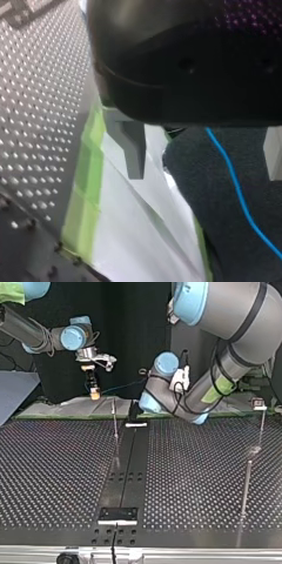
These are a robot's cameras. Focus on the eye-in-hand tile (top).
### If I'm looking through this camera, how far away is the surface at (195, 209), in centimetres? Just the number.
90.1

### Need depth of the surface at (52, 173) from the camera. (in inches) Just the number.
16.4

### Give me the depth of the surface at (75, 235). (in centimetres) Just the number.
39.7

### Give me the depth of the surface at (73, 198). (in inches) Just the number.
16.9

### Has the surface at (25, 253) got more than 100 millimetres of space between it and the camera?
Yes.

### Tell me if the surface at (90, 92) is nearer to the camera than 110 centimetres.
Yes.

